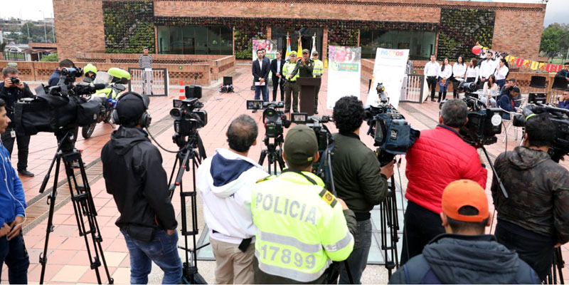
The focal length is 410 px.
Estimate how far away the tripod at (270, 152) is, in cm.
379.9
